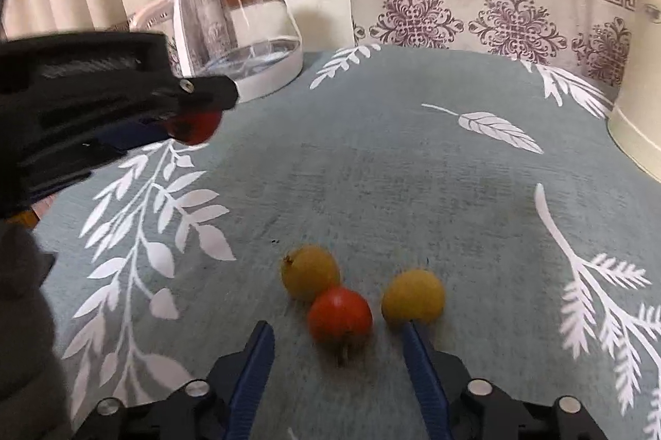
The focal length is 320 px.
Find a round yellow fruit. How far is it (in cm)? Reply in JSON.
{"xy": [308, 267], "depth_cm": 14.2}
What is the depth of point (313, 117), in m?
0.267
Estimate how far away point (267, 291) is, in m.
0.160
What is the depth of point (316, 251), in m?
0.147
